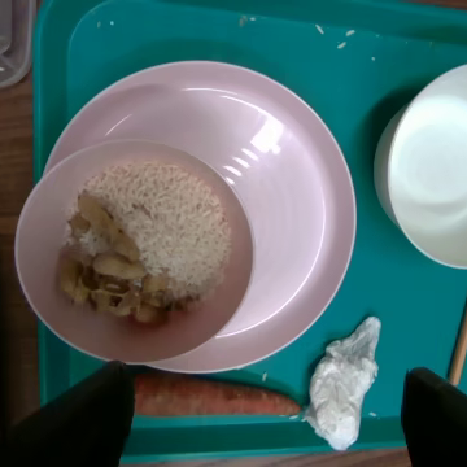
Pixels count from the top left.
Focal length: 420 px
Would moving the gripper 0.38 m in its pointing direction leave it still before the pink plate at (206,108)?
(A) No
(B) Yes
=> A
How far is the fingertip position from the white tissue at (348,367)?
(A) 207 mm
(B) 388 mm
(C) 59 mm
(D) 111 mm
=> A
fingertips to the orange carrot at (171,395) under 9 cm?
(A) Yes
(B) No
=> B
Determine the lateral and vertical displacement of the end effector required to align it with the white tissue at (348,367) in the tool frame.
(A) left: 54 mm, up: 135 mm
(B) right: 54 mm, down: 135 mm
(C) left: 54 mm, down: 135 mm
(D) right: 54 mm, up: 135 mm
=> B
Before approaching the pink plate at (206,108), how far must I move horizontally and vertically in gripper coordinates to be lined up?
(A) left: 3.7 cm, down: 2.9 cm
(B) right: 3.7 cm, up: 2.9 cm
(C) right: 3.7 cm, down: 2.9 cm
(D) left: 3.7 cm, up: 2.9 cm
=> D
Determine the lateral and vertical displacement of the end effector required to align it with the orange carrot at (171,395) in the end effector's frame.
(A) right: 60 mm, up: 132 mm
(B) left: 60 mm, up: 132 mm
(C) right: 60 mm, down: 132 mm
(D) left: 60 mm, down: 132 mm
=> D
